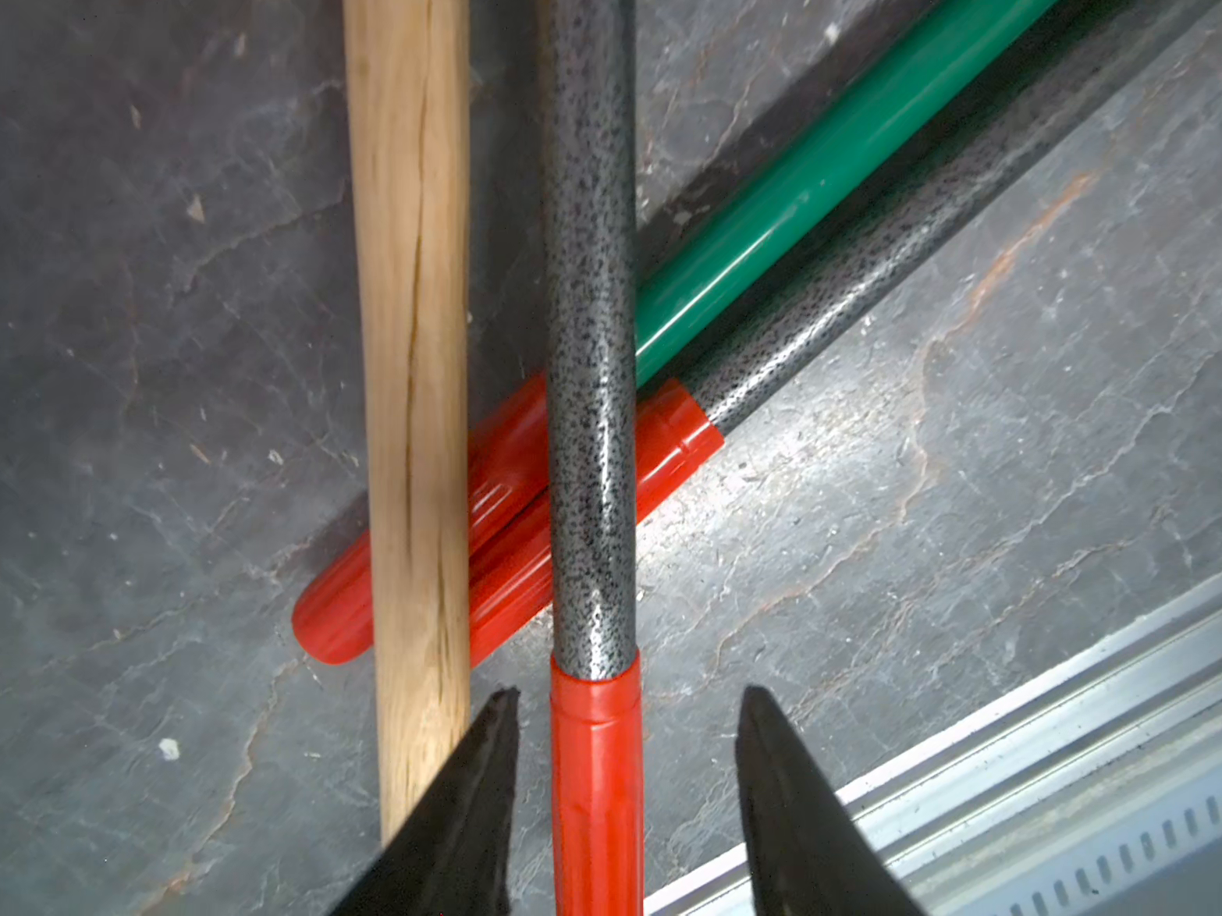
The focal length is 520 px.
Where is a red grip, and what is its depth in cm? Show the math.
Position in the image: (594, 791)
Endpoints: (552, 788), (644, 787)
Span in pixels = √((644 − 552)² + (788 − 787)²) = 92 px
True span ≈ 2.4 cm
Distance = focal length × true span / span in pixels = 520 × 2.4 / 92 = 13.6 cm
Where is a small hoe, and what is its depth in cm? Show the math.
Position in the image: (591, 303)
Endpoints: (549, 448), (635, 447)
Span in pixels = √((635 − 549)² + (448 − 447)²) = 86 px
True span ≈ 2.0 cm
Distance = focal length × true span / span in pixels = 520 × 2.0 / 86 = 12.1 cm
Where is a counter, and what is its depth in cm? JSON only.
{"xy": [113, 303], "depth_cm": 14.7}
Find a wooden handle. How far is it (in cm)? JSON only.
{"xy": [410, 303], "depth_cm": 11.9}
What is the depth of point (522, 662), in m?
0.18
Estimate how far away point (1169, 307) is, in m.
0.18
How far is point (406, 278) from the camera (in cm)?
11.8
